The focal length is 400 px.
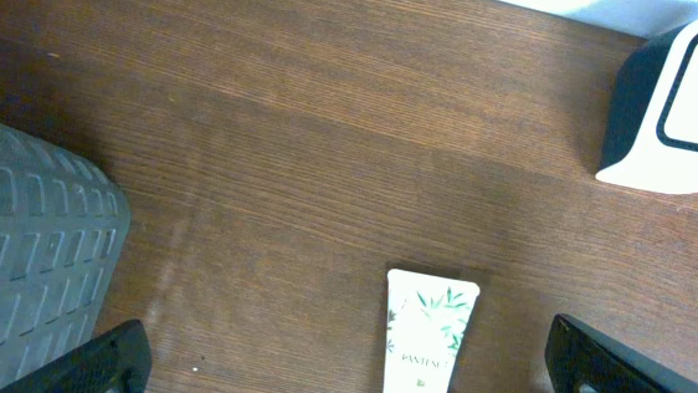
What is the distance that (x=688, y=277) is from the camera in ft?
1.19

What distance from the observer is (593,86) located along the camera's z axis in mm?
372

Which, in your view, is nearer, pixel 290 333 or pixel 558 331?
pixel 558 331

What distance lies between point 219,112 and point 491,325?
30.9cm

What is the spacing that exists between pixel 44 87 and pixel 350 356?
366mm

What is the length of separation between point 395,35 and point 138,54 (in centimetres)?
23.5

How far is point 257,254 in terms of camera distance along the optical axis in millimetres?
357

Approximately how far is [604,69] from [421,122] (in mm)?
181

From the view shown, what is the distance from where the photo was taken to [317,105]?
0.37 m

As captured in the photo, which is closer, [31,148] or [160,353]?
[31,148]

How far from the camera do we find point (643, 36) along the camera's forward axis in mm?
374

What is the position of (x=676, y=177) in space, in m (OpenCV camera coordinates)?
(0.268, -0.016, 0.324)

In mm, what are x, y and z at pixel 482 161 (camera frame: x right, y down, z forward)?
(122, -32, 366)

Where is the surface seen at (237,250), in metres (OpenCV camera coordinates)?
(-0.098, 0.048, 0.357)

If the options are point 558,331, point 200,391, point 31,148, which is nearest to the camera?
point 558,331

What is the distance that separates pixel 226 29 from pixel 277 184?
15.1 centimetres

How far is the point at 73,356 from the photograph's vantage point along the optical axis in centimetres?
7.4

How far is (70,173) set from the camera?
0.26 meters

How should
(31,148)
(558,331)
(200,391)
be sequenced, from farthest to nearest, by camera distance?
(200,391) > (31,148) > (558,331)

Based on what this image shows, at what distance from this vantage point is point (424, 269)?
0.36 meters

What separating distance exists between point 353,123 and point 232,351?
8.95 inches

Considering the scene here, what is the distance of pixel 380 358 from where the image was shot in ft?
1.16

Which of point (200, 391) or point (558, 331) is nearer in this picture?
point (558, 331)
